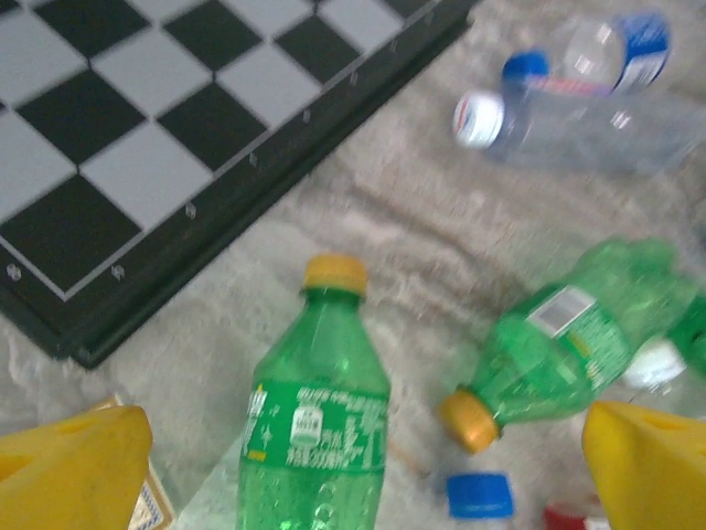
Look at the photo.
Q: L/R offset to the green bottle at (314, 444) from the tips? Tell me briefly.
A: 18 millimeters to the left or so.
Q: L/R offset to the yellow cap at (467, 419) from the tips? Tell me briefly.
A: 50 millimeters to the right or so.
Q: L/R offset to the black-and-white checkered board at (156, 116) from the tips? Tell me briefly.
A: 98 millimeters to the left or so.
Q: L/R offset to the blue cap at (479, 496) from the tips? Tell me briefly.
A: 53 millimeters to the right or so.
Q: How much does the wrist need to advance for the fingertips to be even with the yellow cap at (467, 419)? Tell me briefly.
A: Looks like 88 millimeters.
Q: How much do I need to move up or down, in my own frame, to center the gripper on the black-and-white checkered board at (156, 116)? Tell me briefly.
A: Estimate: 48 millimeters up.
